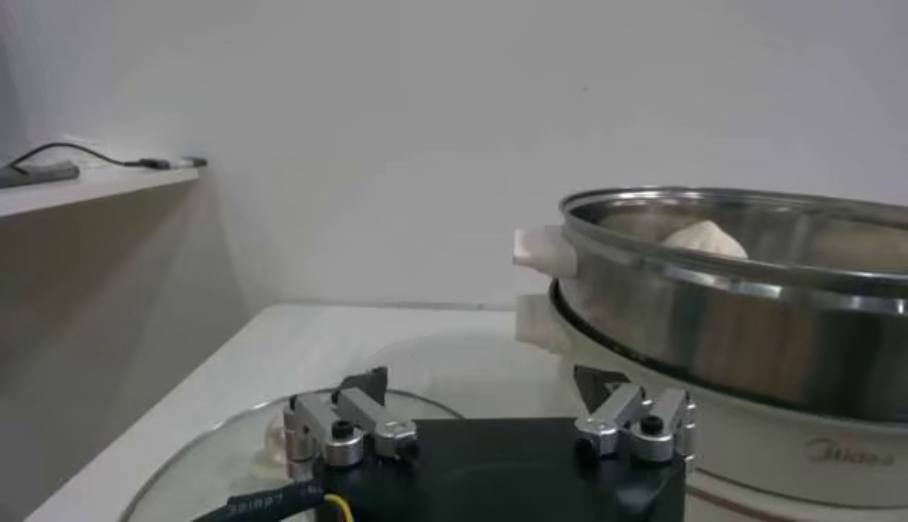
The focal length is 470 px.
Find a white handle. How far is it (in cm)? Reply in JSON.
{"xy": [544, 250], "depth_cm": 33.2}
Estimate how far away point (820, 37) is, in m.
0.60
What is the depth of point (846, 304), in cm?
21.2
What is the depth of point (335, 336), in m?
0.63
